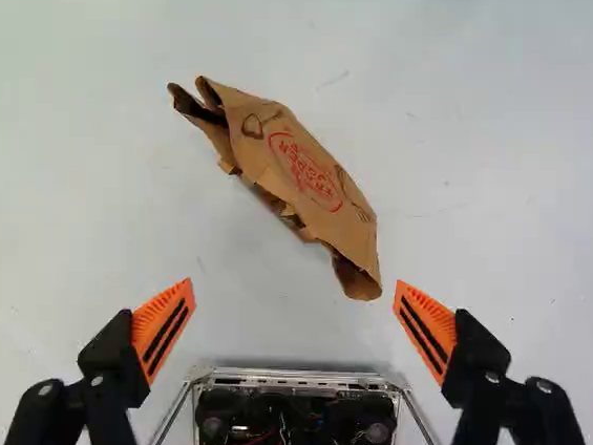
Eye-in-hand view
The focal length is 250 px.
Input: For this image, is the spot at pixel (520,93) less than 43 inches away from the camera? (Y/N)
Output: Y
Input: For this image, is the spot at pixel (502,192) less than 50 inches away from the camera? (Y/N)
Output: Y
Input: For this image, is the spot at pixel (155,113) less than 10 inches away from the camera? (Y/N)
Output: N
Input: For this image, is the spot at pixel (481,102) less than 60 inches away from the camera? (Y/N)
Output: Y
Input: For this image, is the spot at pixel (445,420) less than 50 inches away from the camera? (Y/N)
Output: Y
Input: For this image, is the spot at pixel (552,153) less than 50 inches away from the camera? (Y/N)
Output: Y
